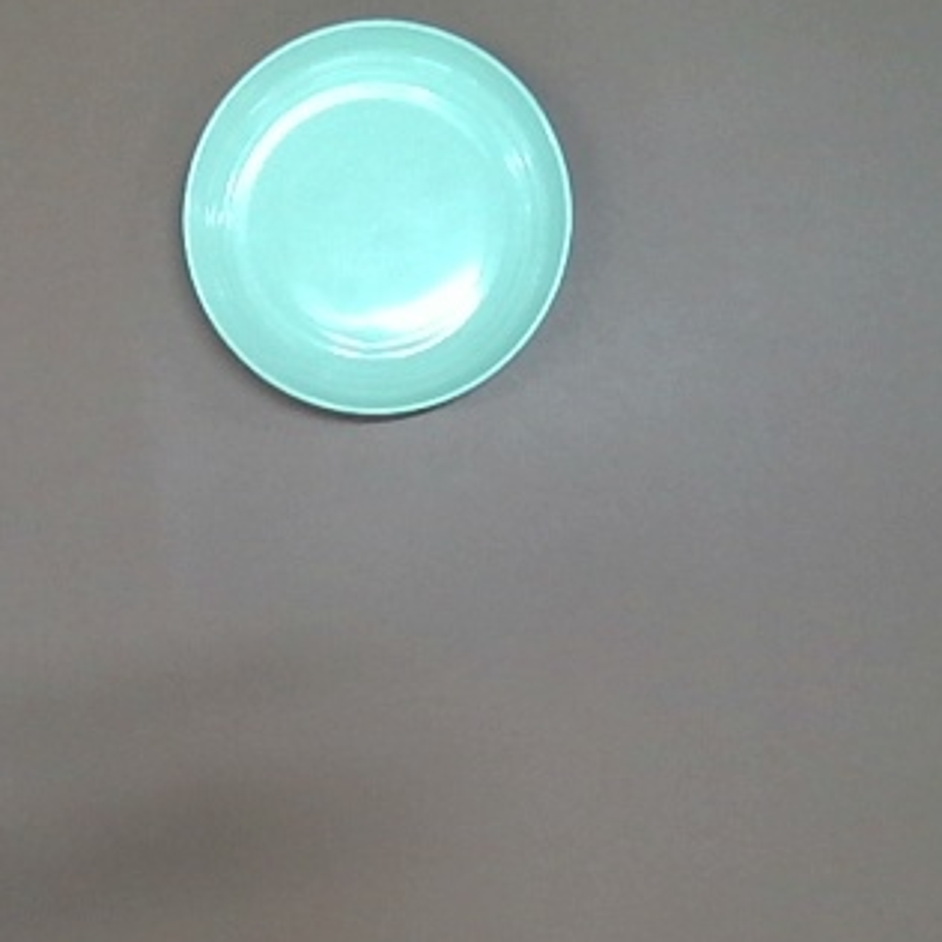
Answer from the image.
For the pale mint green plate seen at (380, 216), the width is 19.8 cm.
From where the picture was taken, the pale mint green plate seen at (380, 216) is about 60.1 cm away.
